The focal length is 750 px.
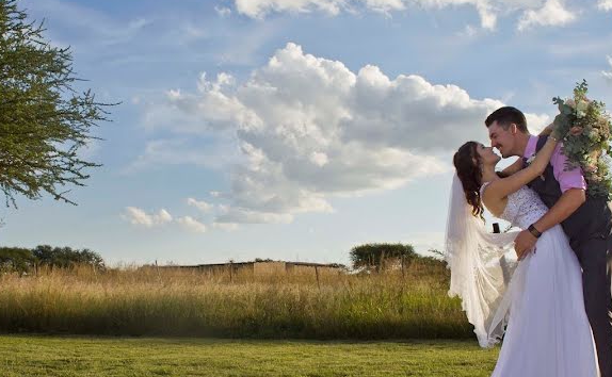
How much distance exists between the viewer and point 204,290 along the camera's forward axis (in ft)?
60.5

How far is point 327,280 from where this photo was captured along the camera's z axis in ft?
70.5

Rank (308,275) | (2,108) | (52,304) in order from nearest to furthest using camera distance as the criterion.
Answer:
(2,108)
(52,304)
(308,275)

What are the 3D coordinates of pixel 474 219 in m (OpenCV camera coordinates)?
(1.46, 0.27, 6.45)

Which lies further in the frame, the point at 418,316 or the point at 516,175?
the point at 418,316

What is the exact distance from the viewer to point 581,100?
18.7ft

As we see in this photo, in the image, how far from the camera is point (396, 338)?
14870 millimetres

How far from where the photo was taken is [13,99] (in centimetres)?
1515

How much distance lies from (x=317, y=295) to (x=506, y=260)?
35.4ft

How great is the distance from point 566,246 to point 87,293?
48.8ft

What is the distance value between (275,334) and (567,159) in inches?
429

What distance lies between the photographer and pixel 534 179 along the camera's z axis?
5905 millimetres

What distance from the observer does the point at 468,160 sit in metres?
5.90

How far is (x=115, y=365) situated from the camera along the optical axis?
9394 mm

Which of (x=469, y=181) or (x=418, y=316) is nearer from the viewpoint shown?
(x=469, y=181)

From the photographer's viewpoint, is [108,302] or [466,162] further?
[108,302]

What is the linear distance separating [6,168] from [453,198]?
1224 cm

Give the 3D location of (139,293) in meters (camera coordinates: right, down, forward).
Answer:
(-4.14, 2.61, 18.46)

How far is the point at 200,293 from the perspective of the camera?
18008 mm

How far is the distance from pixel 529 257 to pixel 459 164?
2.99ft

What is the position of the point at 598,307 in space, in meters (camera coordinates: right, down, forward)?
(2.22, 0.90, 5.67)

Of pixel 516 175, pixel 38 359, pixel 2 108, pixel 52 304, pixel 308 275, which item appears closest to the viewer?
pixel 516 175

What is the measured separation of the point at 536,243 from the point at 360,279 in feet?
44.5
